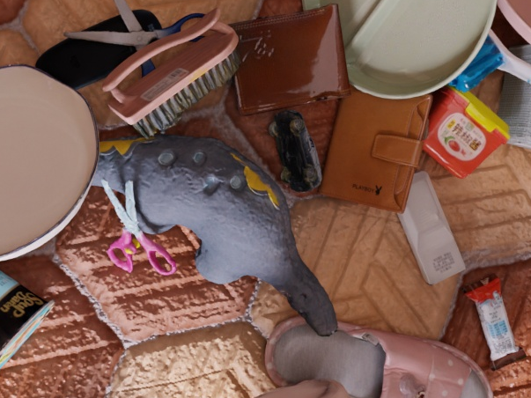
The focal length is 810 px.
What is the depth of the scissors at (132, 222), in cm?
79.4
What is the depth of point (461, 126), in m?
0.85
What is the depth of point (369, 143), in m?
0.85
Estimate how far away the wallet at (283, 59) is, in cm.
85.5
